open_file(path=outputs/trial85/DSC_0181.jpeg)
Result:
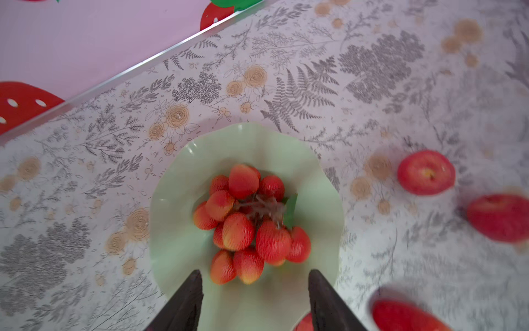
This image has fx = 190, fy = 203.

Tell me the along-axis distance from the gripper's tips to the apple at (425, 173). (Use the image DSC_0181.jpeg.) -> 135 millimeters
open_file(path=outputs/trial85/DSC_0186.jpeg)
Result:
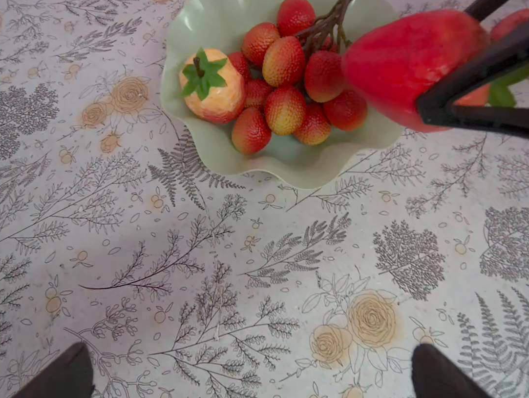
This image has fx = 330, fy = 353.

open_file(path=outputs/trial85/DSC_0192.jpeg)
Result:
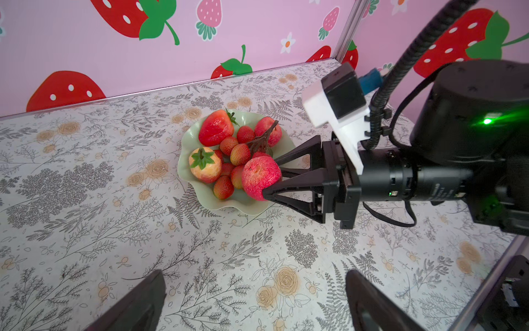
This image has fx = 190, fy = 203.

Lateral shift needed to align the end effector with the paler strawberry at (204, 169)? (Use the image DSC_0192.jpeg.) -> Left: 83 millimeters
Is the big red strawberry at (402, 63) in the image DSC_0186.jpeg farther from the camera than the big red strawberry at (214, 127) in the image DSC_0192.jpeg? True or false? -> False
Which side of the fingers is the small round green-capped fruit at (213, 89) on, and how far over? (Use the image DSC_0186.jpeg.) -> Left: 29 millimeters
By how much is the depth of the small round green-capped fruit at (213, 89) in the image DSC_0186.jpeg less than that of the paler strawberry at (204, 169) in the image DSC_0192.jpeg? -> 44 millimeters
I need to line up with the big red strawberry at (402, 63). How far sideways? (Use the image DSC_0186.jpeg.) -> Right: 72 millimeters
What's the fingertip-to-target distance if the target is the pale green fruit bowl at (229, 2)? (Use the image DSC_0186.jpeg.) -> 319 millimeters
